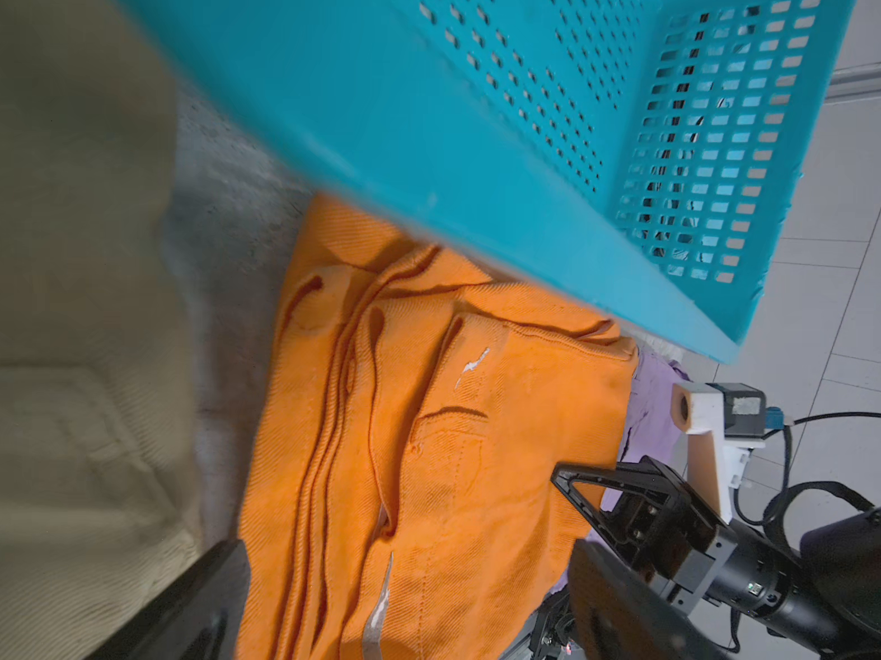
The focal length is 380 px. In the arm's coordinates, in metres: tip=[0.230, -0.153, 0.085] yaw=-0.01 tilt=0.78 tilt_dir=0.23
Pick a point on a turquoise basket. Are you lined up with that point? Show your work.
Turquoise basket: pixel (580, 132)
Going straight down, the gripper lands at: (293, 431)
Error right in the picture ≈ 0.194 m
Error up in the picture ≈ 0.116 m
Picture right, in the arm's axes = (cos(yaw), sin(yaw)) = (cos(-0.01), sin(-0.01)) = (1.000, -0.010)
Picture up, in the arm's axes = (-sin(yaw), cos(yaw)) = (0.010, 1.000)
Move = error right × picture right + error up × picture up = 0.194 × (1.000, -0.010) + 0.116 × (0.010, 1.000) = (0.195, 0.114) m
Goal = tip + move = (0.230, -0.153) + (0.195, 0.114) = (0.425, -0.039) m
Length of the move = √(0.195² + 0.114²) = 0.226 m
Lined up (within 0.02 m)? 0.226 ≥ 0.02, so no
